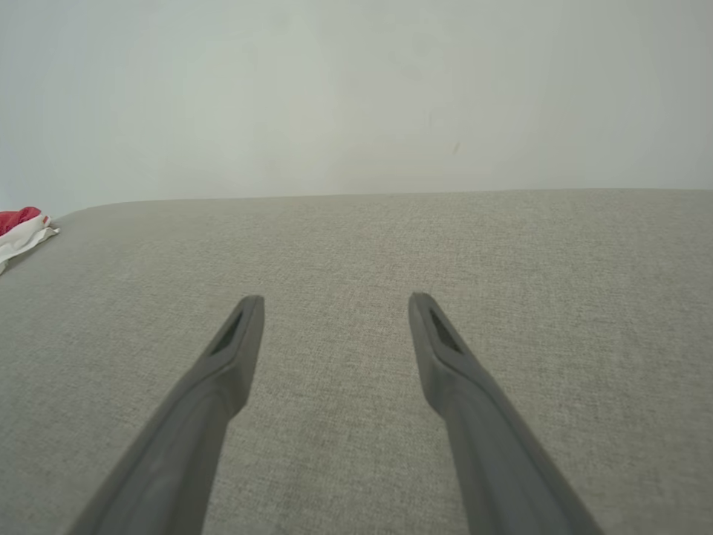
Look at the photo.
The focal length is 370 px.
**How far back from the lens is the spot at pixel (2, 32) (metres)? Leave out the unit.**
0.632

**How far away from the viewer does the spot at pixel (346, 420) sit (metres)? Leave out the unit.**
0.141

**camera to the spot at pixel (357, 434) distance pls
Give it in metres. Leave out the unit.**
0.136

**Could you estimate how far the spot at pixel (162, 380) is from the camera (metres)? Leave out the unit.**
0.176

**Estimate the real-world distance between the spot at pixel (162, 380) and the spot at pixel (357, 434). Give it in metres. Leave out the unit.**
0.107

**Tell me the distance from the viewpoint to the spot at pixel (590, 222). Give it in metres. Leave out the unit.**
0.247

**How far off is the spot at pixel (263, 166) from whoever took this picture (metres)? Leave out the unit.**
0.597

